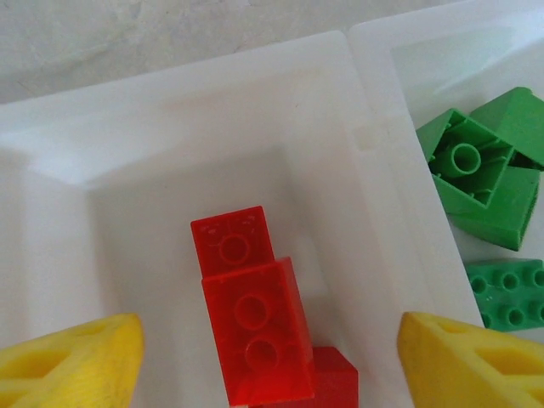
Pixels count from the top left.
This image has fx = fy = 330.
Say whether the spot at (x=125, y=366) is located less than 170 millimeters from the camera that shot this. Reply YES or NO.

YES

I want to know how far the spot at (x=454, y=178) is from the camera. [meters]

About 0.144 meters

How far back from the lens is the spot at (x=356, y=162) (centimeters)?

About 9.7 centimeters

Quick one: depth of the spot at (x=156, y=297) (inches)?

About 6.3 inches

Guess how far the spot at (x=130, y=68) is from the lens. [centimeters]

About 17.2 centimeters

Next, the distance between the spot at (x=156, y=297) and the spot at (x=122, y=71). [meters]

About 0.116 meters

